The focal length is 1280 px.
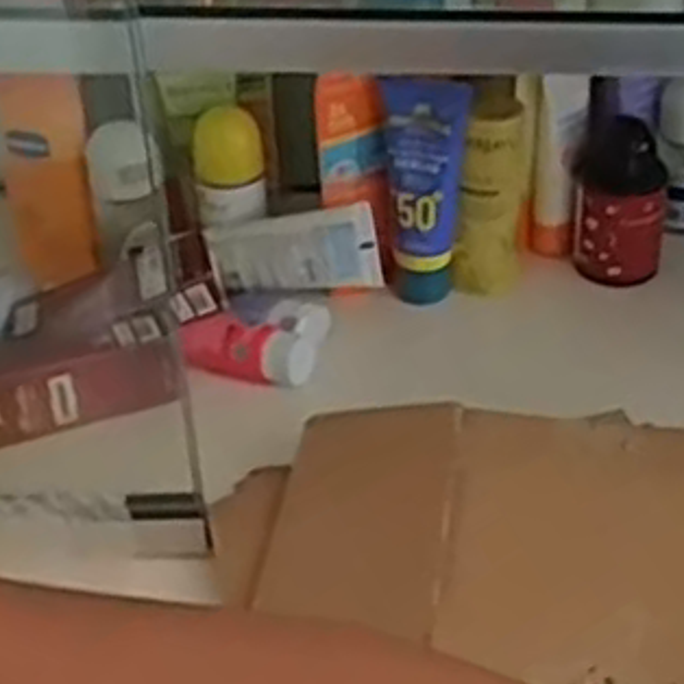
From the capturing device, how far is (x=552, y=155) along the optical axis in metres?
0.75

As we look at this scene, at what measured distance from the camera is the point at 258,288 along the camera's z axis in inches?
28.95

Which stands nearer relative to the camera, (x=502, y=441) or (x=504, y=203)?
(x=502, y=441)

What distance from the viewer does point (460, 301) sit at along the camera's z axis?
0.76 m

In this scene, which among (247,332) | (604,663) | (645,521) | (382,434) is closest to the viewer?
(604,663)

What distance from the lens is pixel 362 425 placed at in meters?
0.60

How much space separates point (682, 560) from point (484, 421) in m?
0.11

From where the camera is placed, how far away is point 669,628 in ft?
1.62

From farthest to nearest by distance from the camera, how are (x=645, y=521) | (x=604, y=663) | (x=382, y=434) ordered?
(x=382, y=434)
(x=645, y=521)
(x=604, y=663)

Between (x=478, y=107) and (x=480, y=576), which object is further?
(x=478, y=107)

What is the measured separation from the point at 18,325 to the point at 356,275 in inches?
7.14

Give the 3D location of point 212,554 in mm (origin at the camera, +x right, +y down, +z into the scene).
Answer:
(-55, 92, 579)

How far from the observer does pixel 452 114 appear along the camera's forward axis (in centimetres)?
69.5

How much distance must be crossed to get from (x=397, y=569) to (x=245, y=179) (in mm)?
295

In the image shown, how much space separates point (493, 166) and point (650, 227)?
0.338ft

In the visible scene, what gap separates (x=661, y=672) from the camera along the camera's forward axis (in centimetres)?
47.7

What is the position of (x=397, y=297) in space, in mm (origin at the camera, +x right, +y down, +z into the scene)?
(33, -26, 747)

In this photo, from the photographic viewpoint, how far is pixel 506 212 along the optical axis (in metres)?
0.73

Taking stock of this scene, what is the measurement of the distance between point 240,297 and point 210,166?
77 millimetres

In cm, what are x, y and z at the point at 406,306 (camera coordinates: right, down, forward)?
(3.8, -2.1, 75.0)

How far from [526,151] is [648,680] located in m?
0.35

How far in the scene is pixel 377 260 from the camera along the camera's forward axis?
731 millimetres
